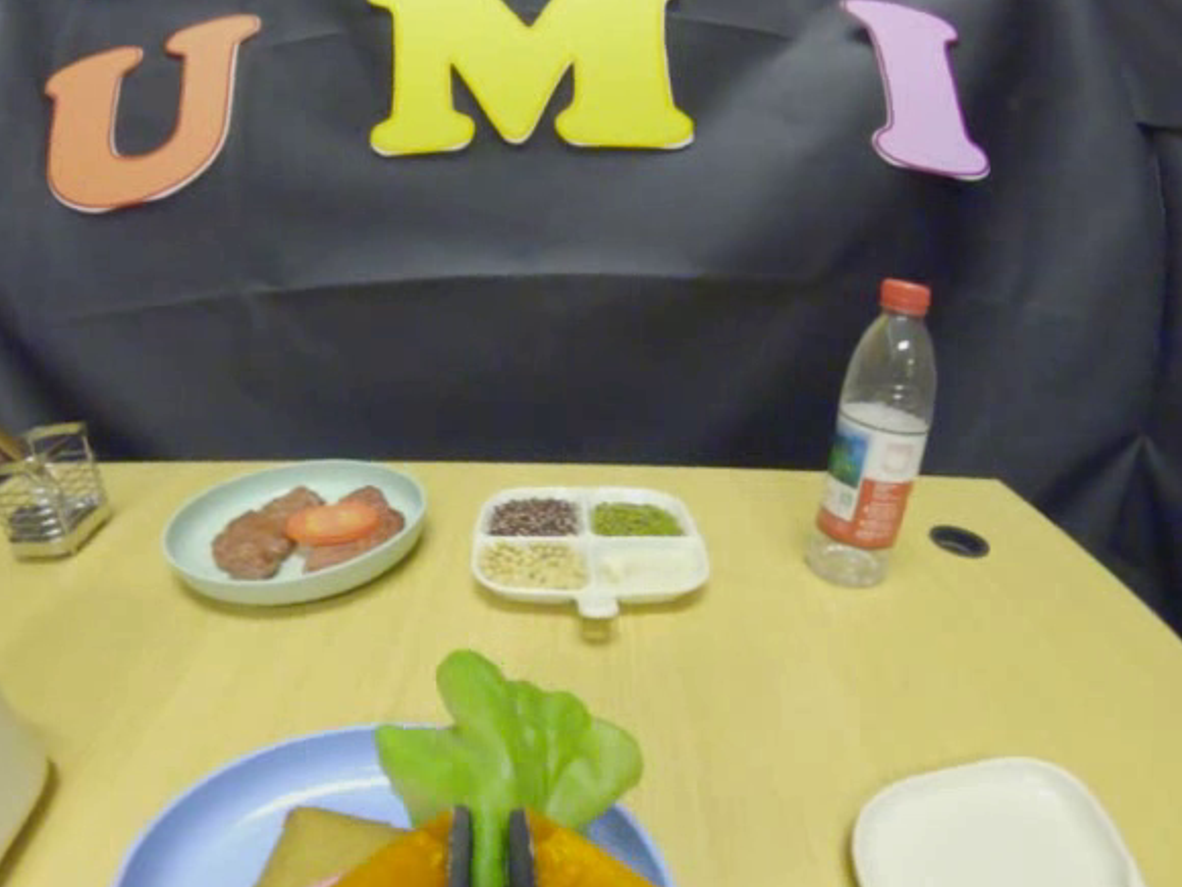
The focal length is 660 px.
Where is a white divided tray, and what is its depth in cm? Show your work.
Location: (614, 571)
Edges: (473, 552), (706, 552)
Span in the image = 706 - 473 = 233 px
Physical span ≈ 16.5 cm
Depth = focal length · physical span / span in the image = 660 · 16.5 / 233 = 46.7 cm
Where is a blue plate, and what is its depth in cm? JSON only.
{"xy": [188, 871], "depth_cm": 19.5}
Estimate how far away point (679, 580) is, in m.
0.424
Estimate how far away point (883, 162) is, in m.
0.551
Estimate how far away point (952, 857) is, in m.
0.194
